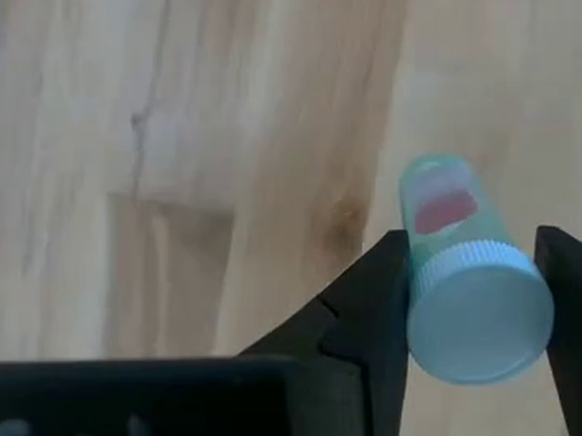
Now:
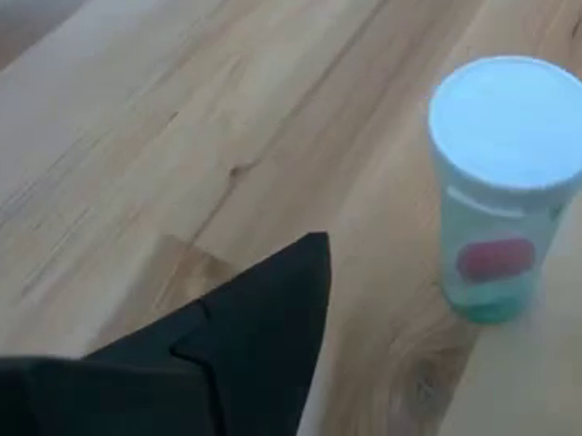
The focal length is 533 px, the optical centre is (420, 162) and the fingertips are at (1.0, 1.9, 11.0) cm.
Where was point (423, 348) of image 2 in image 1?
[339, 217]
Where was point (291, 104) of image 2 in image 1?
[151, 34]
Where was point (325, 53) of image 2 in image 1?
out of view
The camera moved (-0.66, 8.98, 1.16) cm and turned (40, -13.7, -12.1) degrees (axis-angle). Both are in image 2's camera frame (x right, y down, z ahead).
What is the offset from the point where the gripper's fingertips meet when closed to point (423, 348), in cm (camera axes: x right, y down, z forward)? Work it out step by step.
In image 1: (339, 217)
Lens distortion: small
Without the rotation = (339, 217) rotated by (-40, 13.7, 12.1) degrees = (401, 691)
Shift in y = 691 - 348 = 343 px
Pixels from centre = 691 - 162 = 529 px
Depth = (focal length * move down - pixels from centre * move ahead) / shift = (533 * 8.98 - 529 * 1.16) / 343 = (4786.34 - 613.64) / 343 = 4172.7 / 343 = 12.2 cm
Right of the camera = (x - centre x) * depth / focal length = (423 - 420) * 12.2 / 533 = 0.1 cm
Down from the camera = (y - centre y) * depth / focal length = (348 - 162) * 12.2 / 533 = 4.3 cm
Offset = (right, down, depth) - fingertips = (0.1, 4.3, 12.2) - (1.0, 1.9, 11.0) = (-0.9, 2.4, 1.2) cm
Between the fingers? no
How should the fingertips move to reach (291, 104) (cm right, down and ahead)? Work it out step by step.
In image 1: (151, 34)
Lens distortion: small
Without the rotation = (151, 34) rotated by (-40, 13.7, 12.1) degrees = (281, 379)
Shift in y = 379 - 104 = 275 px
Pixels from centre = 379 - 162 = 217 px
Depth = (focal length * move down - pixels from centre * move ahead) / shift = (533 * 8.98 - 217 * 1.16) / 275 = (4786.34 - 251.72) / 275 = 4534.62 / 275 = 16.5 cm
Right of the camera = (x - centre x) * depth / focal length = (291 - 420) * 16.5 / 533 = -4.0 cm
Down from the camera = (y - centre y) * depth / focal length = (104 - 162) * 16.5 / 533 = -1.8 cm
Offset = (right, down, depth) - fingertips = (-4.0, -1.8, 16.5) - (1.0, 1.9, 11.0) = (-5.0, -3.7, 5.5) cm
Between the fingers? no
